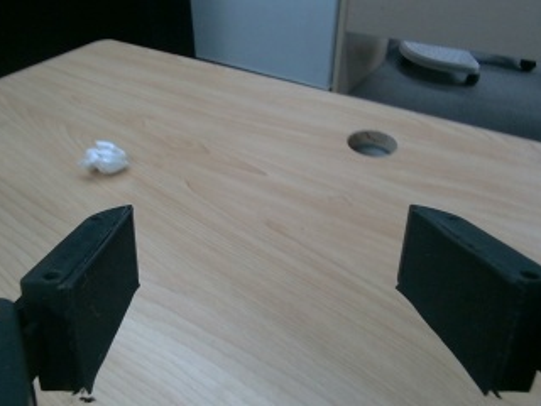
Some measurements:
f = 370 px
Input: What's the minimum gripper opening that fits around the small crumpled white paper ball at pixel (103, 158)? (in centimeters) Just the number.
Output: 4.2
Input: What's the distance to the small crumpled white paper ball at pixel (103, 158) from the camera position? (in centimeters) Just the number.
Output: 35.2
